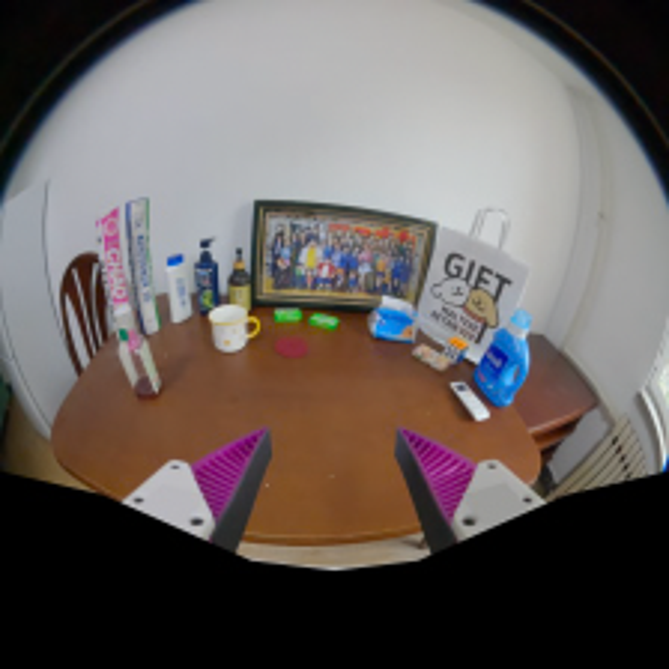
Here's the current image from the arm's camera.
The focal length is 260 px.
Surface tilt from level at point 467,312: 88 deg
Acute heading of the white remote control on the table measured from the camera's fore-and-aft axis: 18 deg
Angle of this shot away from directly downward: 58 deg
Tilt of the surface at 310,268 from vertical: 11 deg
